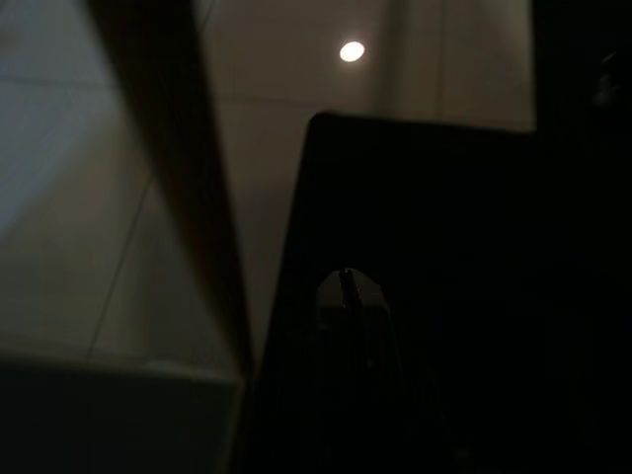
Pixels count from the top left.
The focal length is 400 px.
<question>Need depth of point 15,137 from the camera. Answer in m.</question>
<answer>0.884m, roughly.</answer>
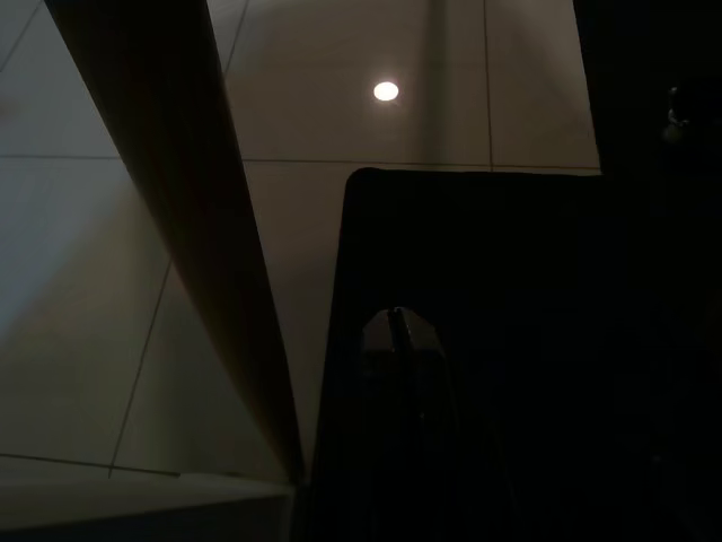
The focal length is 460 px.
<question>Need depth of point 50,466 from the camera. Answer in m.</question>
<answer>0.715m, roughly.</answer>
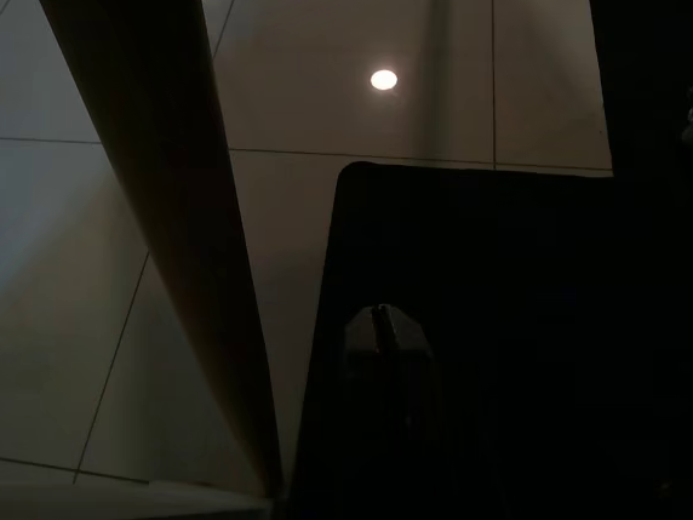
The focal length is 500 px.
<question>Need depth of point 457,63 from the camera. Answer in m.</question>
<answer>1.000m, roughly.</answer>
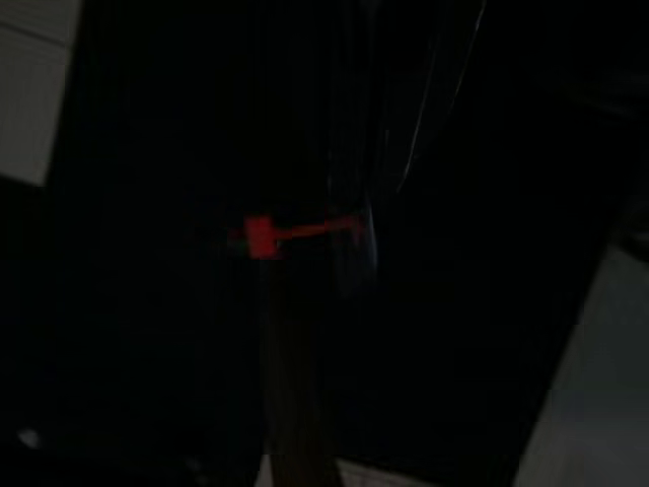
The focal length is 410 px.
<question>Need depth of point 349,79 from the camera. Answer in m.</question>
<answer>0.073m, roughly.</answer>
